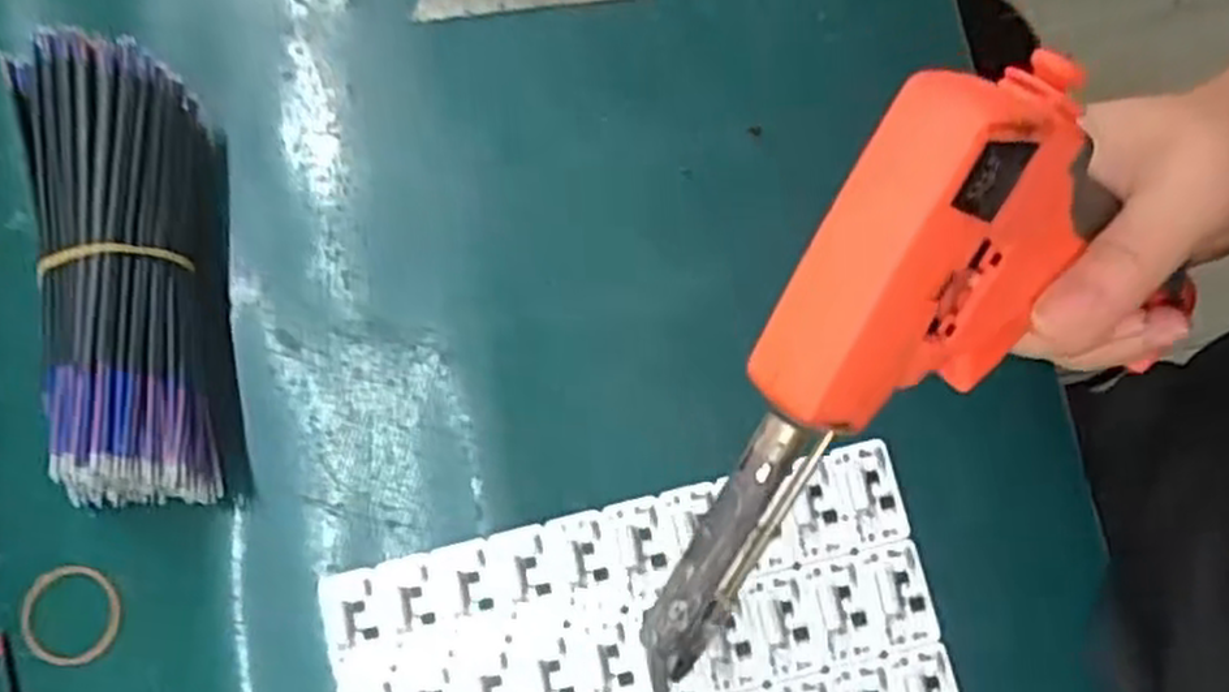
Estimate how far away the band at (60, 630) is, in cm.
33.5
